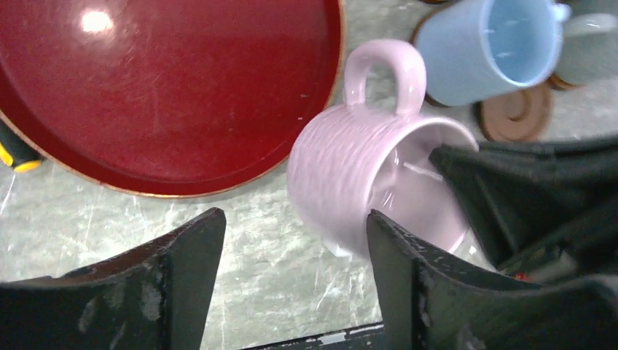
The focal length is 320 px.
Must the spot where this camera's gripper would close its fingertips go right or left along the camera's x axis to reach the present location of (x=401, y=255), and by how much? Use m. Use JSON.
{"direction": "right", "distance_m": 0.033}

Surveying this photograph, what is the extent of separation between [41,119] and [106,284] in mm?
280

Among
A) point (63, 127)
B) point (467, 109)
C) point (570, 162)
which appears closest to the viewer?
point (570, 162)

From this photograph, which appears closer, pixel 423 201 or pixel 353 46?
pixel 423 201

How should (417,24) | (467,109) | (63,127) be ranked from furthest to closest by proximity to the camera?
(467,109) > (417,24) > (63,127)

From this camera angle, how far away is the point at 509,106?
38.3 centimetres

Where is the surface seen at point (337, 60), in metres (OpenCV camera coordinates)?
(0.028, -0.112, 0.303)

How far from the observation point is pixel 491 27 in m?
0.316

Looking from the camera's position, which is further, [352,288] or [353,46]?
[352,288]

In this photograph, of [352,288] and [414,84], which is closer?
[414,84]

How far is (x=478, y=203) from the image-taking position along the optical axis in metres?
0.179

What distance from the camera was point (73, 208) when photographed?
28.0cm

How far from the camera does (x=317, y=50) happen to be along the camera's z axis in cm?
31.6

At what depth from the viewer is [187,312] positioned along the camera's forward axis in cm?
10.0

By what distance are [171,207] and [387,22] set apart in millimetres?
293

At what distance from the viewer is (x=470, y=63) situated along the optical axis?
274 millimetres

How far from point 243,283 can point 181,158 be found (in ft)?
0.469

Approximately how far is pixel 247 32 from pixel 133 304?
0.282 metres

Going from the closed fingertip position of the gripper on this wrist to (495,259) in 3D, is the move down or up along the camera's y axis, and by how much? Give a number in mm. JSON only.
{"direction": "down", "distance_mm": 28}

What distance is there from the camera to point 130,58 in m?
0.274

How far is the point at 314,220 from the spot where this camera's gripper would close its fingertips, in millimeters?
39

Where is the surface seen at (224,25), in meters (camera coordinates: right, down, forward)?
(-0.078, -0.141, 0.291)

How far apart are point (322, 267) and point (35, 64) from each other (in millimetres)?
324

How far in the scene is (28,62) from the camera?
0.256 m

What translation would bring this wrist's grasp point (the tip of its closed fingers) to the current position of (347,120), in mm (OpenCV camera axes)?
(29, -51, 36)

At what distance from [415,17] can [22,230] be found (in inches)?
17.15

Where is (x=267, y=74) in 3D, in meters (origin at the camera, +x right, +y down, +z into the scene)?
(-0.039, -0.099, 0.306)
